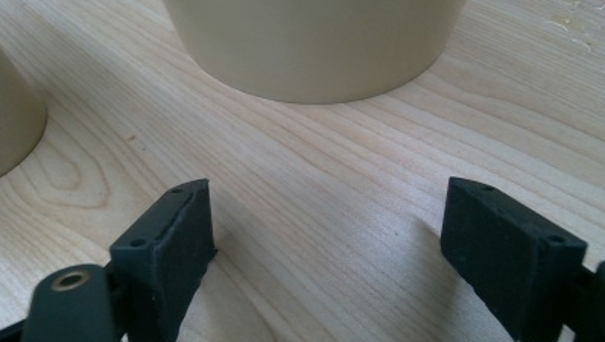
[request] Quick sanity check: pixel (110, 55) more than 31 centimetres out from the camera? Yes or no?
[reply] No
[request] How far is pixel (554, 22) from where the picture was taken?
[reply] It's roughly 15.8 centimetres from the lens.
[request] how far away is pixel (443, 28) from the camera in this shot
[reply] Roughly 12.8 centimetres.
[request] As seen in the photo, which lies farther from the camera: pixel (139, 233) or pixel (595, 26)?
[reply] Pixel (595, 26) is deeper.
